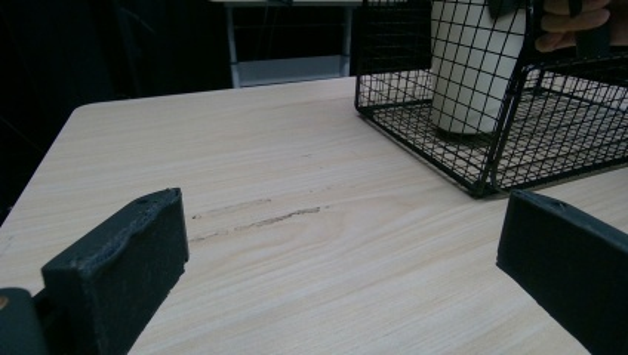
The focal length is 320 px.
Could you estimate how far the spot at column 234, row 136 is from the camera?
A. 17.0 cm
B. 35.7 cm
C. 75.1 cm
B
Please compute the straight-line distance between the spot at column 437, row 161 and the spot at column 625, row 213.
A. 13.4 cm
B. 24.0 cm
A
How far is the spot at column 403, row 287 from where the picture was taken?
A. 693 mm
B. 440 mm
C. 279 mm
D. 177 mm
D
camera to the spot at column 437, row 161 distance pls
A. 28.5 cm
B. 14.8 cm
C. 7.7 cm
A
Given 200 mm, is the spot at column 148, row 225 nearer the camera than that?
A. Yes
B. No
A
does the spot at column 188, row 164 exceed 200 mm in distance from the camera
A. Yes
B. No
A
